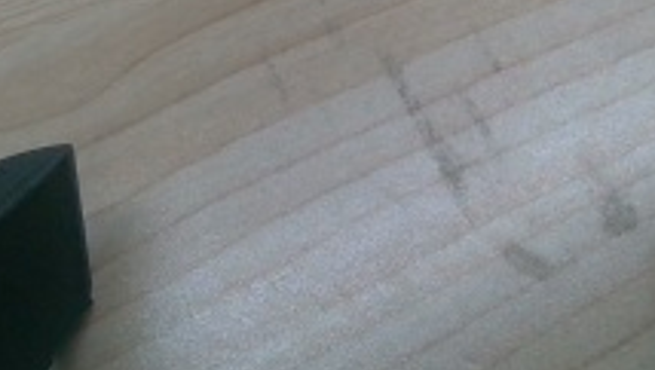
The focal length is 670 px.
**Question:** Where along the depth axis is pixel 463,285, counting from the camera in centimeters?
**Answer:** 10.3 cm

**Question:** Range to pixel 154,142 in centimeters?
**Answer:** 11.2 cm

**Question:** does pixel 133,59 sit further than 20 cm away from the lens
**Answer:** Nope

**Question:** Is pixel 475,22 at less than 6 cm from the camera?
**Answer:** Nope

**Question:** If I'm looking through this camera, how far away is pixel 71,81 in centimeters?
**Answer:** 11.6 cm

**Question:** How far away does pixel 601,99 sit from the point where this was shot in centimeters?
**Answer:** 11.4 cm

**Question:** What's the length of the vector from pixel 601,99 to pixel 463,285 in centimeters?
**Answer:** 4.2 cm

